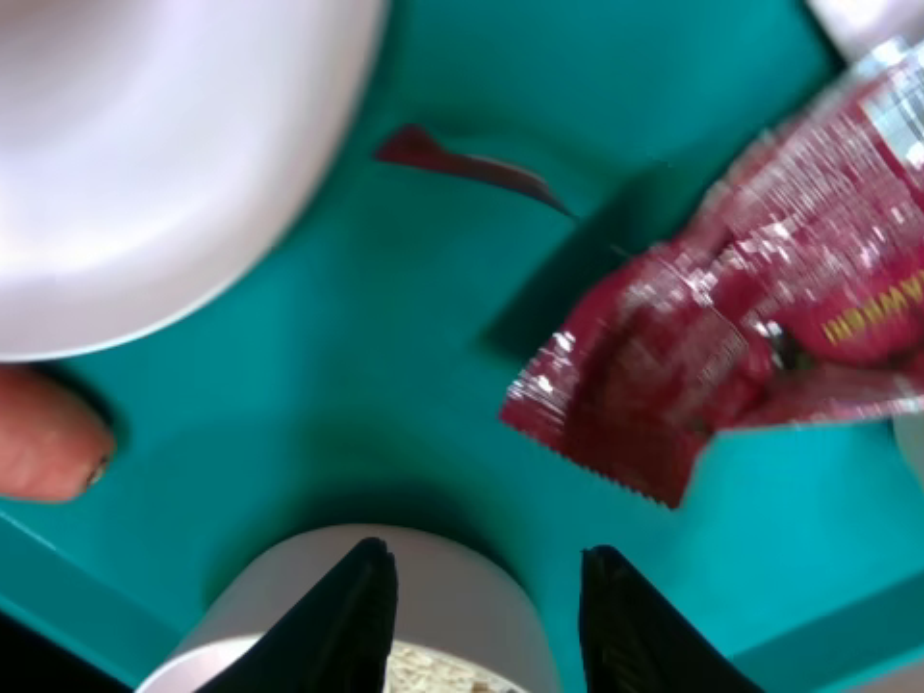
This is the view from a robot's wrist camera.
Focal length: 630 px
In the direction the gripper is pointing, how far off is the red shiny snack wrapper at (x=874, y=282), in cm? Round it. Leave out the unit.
5
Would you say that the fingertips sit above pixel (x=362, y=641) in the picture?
yes
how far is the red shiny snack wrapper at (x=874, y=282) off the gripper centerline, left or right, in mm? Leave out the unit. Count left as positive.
-78
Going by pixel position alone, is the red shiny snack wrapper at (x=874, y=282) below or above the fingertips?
above
